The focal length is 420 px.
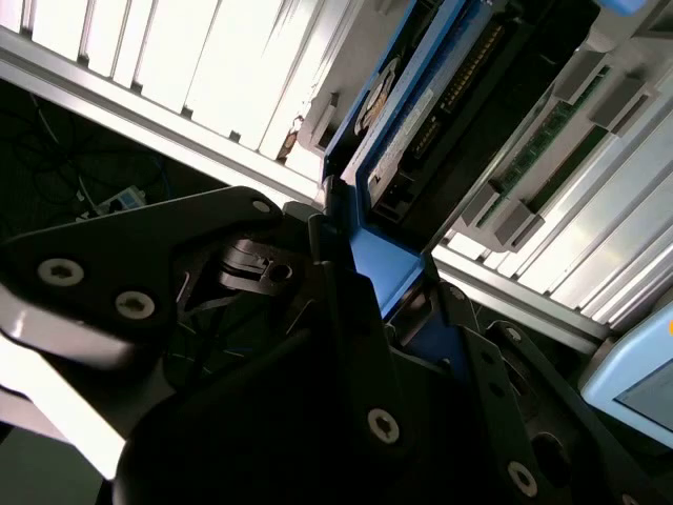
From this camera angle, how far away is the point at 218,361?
1520mm

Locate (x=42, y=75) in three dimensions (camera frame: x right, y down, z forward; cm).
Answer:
(-21.8, -13.1, 30.7)

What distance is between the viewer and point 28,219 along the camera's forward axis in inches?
51.12

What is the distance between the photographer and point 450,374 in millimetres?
95

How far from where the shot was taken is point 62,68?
304mm

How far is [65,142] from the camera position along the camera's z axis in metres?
1.183

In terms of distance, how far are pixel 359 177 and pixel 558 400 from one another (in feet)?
0.316

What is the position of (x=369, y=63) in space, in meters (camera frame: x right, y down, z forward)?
(0.024, -0.131, 0.290)

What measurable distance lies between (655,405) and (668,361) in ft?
0.206

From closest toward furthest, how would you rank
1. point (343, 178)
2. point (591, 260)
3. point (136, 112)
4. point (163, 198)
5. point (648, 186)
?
point (343, 178) → point (136, 112) → point (648, 186) → point (591, 260) → point (163, 198)

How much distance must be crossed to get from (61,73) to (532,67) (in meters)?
0.333

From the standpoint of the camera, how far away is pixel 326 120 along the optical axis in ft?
0.912

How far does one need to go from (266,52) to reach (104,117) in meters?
0.137

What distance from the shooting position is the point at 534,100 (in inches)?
4.27

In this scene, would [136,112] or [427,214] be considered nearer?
[427,214]

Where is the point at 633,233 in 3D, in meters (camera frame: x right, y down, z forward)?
(0.263, -0.015, 0.363)

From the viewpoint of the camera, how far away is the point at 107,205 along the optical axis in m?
1.277

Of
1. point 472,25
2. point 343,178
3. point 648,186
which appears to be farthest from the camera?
point 648,186

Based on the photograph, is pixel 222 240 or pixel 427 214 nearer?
pixel 222 240

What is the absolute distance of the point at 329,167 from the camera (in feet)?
0.684

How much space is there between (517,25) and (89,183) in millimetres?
1387

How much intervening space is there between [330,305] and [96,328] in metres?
0.042

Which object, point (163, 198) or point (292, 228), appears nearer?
point (292, 228)
